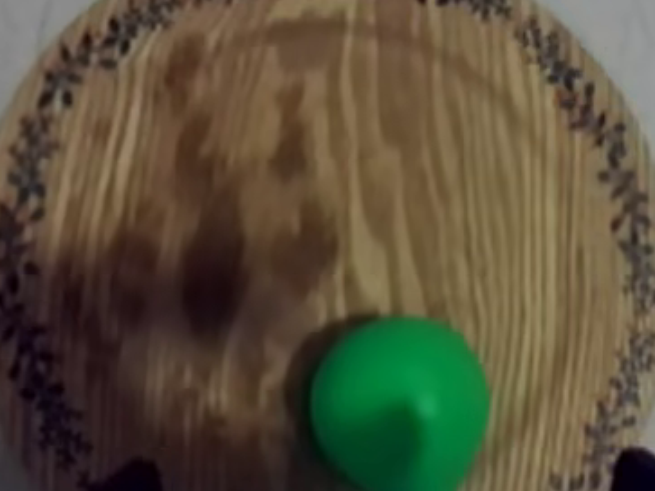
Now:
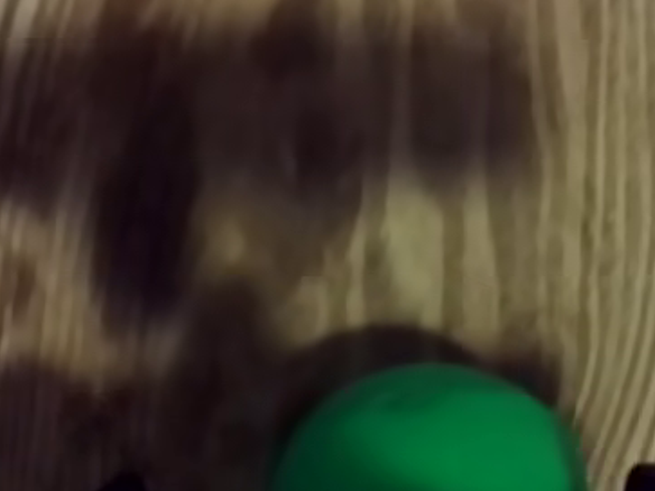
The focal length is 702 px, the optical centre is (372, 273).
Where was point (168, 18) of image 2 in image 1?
[219, 151]
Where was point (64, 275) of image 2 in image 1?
[165, 301]
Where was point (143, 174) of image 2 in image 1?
[212, 239]
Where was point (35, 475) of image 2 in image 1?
[146, 432]
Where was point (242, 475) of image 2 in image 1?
[282, 416]
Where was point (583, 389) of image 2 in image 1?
[481, 344]
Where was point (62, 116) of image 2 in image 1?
[159, 208]
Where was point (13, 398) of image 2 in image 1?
[131, 381]
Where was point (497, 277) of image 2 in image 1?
[419, 283]
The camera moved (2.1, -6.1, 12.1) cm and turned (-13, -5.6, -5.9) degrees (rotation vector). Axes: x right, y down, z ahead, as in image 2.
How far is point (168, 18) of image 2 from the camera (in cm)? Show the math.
In image 1: (219, 151)
Lens distortion: too large to triangulate
Depth by eye ≈ 16.0 cm
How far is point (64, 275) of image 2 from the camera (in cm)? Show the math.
In image 1: (165, 301)
Lens distortion: too large to triangulate
Depth by eye ≈ 16.4 cm
